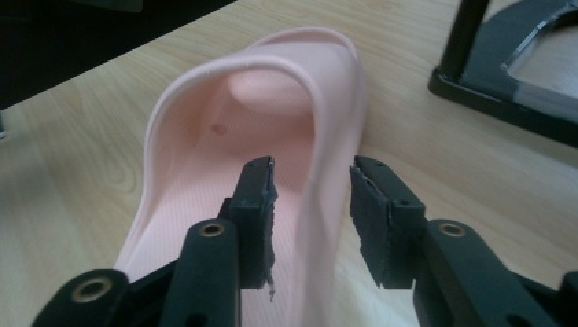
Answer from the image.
Is the surface at (133, 250) further away from the camera than the surface at (223, 146)? (yes/no) no
How far would I have to move to get from the surface at (133, 250) to the surface at (526, 127) in a straight line? Answer in meters. Just the number. 0.240
Tell me the distance between the camera and the surface at (526, 127). Answer in meters. Just the number. 0.181
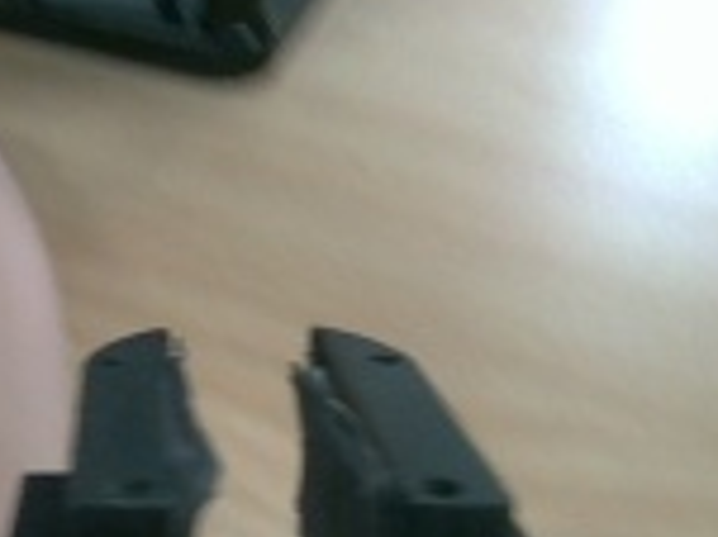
Is the surface at (221, 97) further away from the camera than the surface at (145, 320)? (yes/no) yes
How far would I have to move to get from the surface at (682, 501) to the surface at (221, 97) in a straight line? Answer in meters. Just the number. 0.144
Tell me the distance between the camera and the surface at (682, 501). Answer in meters. Just the number. 0.191
